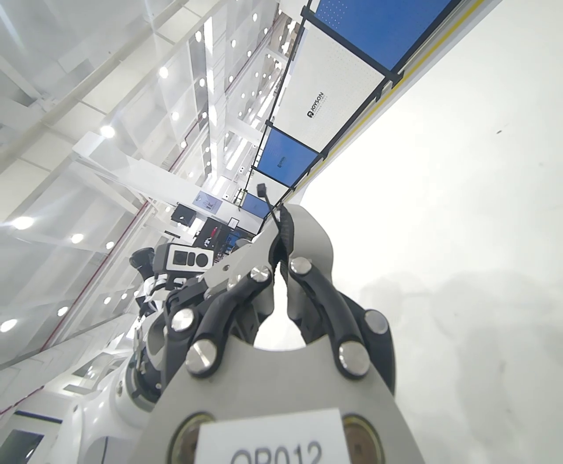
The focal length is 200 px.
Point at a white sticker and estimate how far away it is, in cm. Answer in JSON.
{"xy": [311, 437], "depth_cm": 4.6}
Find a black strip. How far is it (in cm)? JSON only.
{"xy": [305, 12], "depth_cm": 171.1}
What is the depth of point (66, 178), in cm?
366.5
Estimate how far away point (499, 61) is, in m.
0.200
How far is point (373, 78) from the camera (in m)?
1.955
